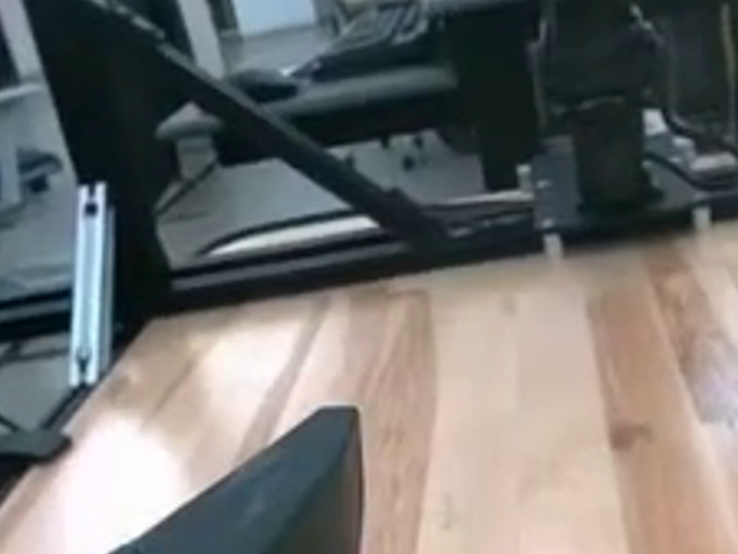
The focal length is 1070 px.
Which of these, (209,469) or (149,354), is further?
(149,354)

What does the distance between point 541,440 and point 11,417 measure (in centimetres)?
33.8

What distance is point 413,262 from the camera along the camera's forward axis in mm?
771

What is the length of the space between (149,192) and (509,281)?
0.902 feet

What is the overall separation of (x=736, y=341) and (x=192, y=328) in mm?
377

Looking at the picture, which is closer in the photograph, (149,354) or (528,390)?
(528,390)

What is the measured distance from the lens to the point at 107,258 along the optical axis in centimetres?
77.3

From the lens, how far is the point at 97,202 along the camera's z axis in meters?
0.782

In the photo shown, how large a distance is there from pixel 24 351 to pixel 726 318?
0.491 meters

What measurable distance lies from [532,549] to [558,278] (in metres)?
0.299

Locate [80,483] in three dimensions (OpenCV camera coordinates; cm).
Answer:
(-14.5, 10.5, 56.6)

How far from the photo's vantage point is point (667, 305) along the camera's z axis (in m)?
0.616

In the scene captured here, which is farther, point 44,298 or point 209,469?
point 44,298

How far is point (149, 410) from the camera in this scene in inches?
24.98

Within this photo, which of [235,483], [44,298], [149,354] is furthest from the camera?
[44,298]

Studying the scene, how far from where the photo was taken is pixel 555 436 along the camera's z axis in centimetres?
50.1

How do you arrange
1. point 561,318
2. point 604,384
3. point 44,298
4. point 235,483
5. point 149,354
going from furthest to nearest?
point 44,298
point 149,354
point 561,318
point 604,384
point 235,483

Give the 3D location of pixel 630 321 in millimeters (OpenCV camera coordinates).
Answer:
(151, 26, 603)

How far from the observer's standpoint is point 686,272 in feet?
2.144

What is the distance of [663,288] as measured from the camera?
0.639 meters

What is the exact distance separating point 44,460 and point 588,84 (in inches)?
16.18

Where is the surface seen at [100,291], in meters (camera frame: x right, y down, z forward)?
(-0.179, 0.010, 0.751)

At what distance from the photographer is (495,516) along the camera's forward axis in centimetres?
44.9
